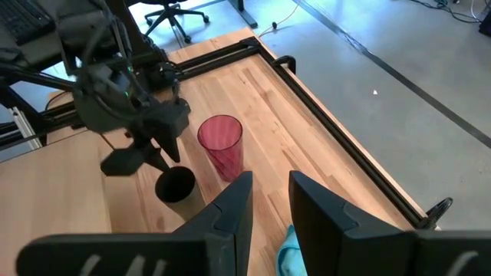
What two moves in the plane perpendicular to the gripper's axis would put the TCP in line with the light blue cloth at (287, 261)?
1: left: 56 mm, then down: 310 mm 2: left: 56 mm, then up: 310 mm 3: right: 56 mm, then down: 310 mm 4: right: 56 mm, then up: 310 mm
3
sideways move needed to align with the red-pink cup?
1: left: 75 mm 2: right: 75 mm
1
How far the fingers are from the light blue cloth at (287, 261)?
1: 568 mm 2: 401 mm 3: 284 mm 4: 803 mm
2
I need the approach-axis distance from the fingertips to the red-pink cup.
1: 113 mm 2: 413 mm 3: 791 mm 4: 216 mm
2
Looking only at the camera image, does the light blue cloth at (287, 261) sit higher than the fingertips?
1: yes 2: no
2
